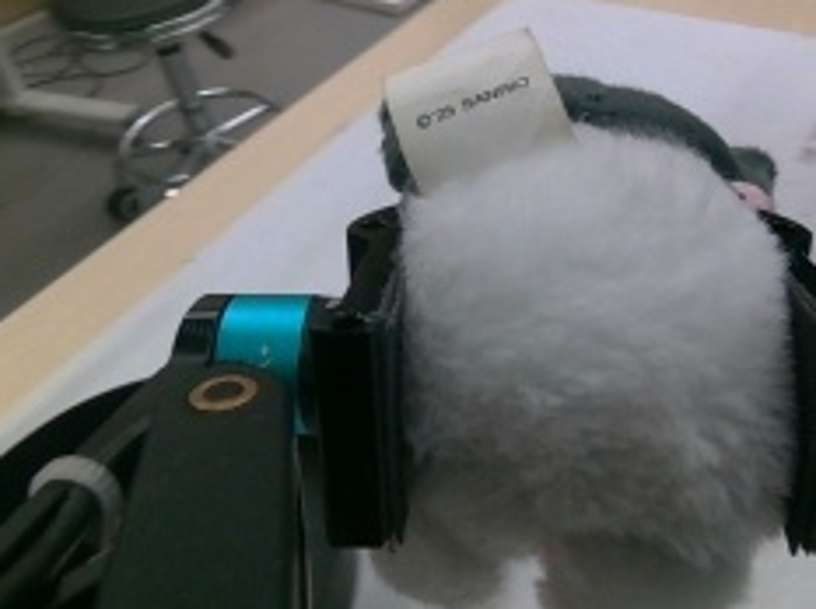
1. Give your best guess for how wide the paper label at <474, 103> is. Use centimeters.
2.1 cm
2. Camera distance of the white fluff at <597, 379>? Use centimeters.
7.6 cm
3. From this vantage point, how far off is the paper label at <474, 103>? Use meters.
0.099 m
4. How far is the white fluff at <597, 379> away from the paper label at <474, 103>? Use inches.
1.6 in
